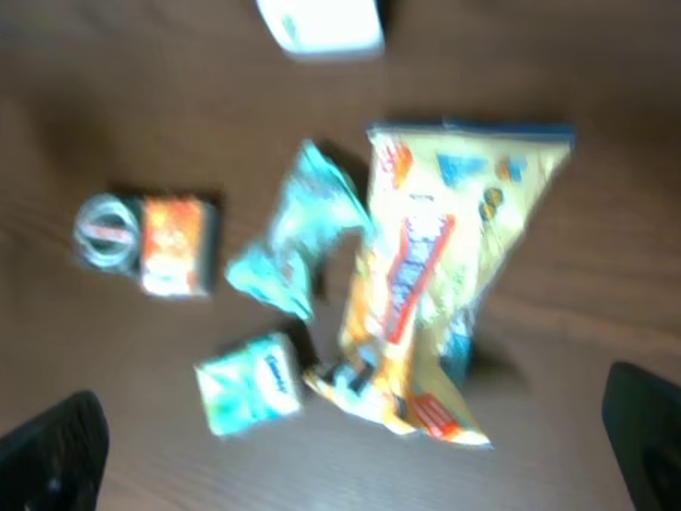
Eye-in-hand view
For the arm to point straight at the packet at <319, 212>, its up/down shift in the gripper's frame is 2.1 inches down.
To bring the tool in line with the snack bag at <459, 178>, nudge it right.
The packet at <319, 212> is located 9.8 inches from the end effector's fingertips.
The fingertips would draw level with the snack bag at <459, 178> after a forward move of 8.0 inches.
